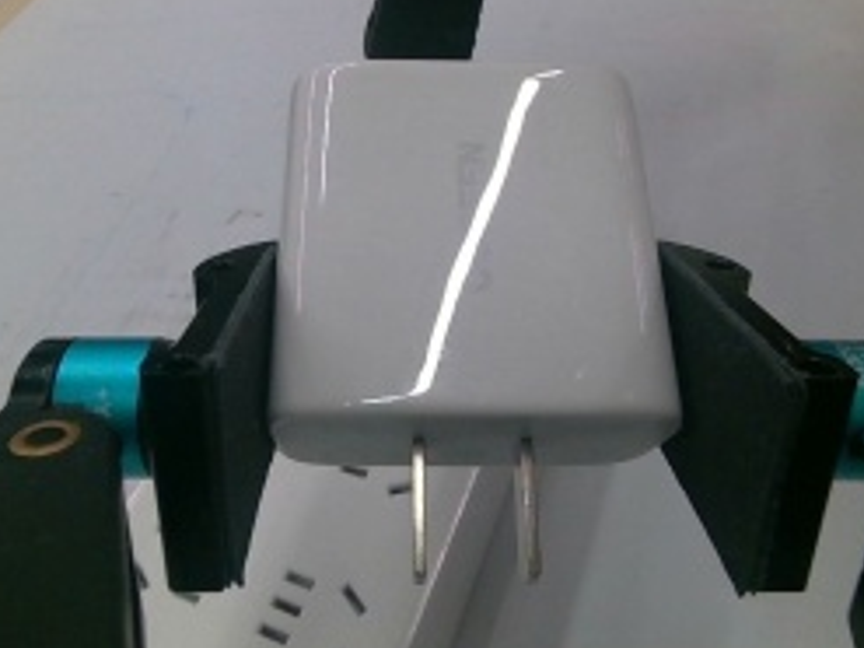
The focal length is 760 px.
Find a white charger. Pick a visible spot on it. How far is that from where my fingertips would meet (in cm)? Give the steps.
Where the fingertips would meet: at (460, 344), depth ≈ 11.4 cm
White charger: at (473, 355), depth ≈ 8.7 cm
Ahead = object depth − fingertip depth = 8.7 − 11.4 = -2.7 cm
Right of the fingertips ≈ -0.1 cm
Down from the fingertips ≈ 0.0 cm
Total distance = √(ahead² + right² + down²) = √((-2.7)² + (-0.1)² + 0.0²) = 2.7 cm
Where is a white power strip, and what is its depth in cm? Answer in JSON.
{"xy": [327, 639], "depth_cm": 16.7}
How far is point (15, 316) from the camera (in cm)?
30.8
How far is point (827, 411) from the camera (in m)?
0.067
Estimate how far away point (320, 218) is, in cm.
9.5
